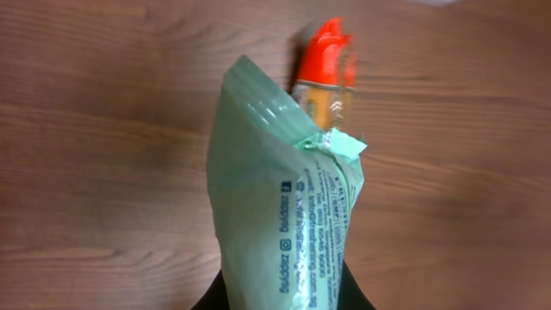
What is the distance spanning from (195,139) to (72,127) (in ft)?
0.428

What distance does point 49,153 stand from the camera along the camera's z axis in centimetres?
30.5

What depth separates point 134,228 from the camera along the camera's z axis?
345mm

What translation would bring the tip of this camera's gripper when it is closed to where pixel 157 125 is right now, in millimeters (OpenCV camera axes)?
(-138, -69, 228)

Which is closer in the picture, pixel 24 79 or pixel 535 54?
pixel 24 79

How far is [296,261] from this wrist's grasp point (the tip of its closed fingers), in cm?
3.8

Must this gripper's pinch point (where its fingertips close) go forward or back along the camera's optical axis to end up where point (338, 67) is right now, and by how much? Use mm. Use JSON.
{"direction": "forward", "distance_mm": 225}

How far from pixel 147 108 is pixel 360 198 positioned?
1.008 ft

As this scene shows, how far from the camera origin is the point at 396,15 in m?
0.359

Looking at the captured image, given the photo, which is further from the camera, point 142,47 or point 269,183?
point 142,47

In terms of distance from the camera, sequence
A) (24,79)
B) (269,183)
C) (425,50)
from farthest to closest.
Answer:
(425,50), (24,79), (269,183)

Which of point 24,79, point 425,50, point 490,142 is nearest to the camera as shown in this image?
point 24,79

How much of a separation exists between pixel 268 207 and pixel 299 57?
31.1 cm

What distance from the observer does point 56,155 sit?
0.307 meters

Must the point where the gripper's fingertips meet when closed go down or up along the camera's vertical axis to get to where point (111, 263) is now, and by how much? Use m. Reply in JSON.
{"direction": "down", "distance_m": 0.102}

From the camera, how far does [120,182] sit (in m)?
0.329

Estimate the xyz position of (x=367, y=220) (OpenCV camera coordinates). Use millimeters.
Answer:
(137, 98, 421)

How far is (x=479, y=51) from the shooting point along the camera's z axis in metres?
0.400

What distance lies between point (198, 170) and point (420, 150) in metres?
0.319

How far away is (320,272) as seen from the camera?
2.37 inches

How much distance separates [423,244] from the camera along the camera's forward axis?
45.7 centimetres

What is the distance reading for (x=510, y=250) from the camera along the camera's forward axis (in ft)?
1.668

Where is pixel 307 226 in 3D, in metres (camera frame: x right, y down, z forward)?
(0.007, 0.016, 0.062)

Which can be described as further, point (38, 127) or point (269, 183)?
point (38, 127)

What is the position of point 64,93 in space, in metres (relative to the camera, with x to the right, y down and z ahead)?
(-0.227, -0.067, 0.295)

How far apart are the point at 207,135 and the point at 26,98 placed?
18.8 cm
